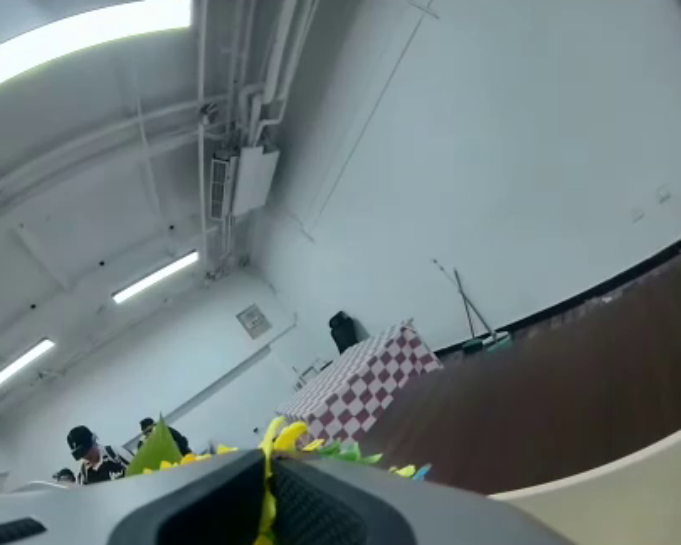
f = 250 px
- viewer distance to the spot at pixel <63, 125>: 1.1 m
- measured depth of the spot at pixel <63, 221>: 1.5 m
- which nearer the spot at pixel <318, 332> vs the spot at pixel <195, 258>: the spot at pixel <195, 258>
